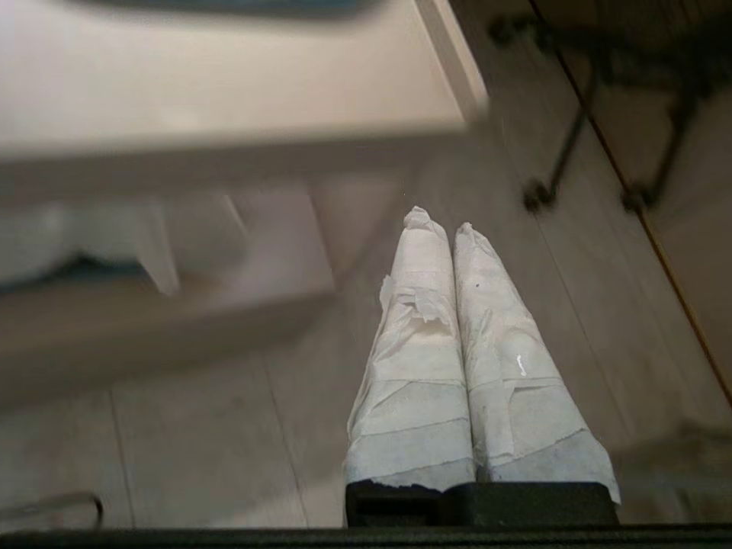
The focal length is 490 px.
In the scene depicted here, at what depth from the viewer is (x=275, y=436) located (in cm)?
118.0

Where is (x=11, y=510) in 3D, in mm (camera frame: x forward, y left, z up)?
(1000, 674, -452)

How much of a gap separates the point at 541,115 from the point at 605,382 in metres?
1.01

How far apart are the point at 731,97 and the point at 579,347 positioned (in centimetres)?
90.9

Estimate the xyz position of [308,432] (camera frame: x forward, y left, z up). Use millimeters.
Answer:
(1207, 136, -381)

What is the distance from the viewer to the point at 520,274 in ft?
5.18

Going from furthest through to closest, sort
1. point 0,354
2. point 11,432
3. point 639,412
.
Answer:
point 639,412 → point 11,432 → point 0,354

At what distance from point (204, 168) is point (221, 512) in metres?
0.92

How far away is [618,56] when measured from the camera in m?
1.36

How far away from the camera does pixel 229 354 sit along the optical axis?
1.18m

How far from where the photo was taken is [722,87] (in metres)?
1.44

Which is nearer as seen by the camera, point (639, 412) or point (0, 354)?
point (0, 354)

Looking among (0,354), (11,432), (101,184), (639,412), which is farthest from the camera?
(639,412)

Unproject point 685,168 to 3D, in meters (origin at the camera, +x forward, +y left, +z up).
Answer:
(1.627, -1.113, 0.372)

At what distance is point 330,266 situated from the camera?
0.93m

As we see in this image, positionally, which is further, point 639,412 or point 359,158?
point 639,412

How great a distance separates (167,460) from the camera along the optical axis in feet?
3.61

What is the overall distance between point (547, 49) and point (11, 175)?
2.05m

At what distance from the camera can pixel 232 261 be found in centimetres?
85.6

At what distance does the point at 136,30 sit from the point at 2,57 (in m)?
0.09

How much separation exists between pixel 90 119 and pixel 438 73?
11.88 inches

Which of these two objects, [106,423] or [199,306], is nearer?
[199,306]

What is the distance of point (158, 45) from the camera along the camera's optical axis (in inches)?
15.63
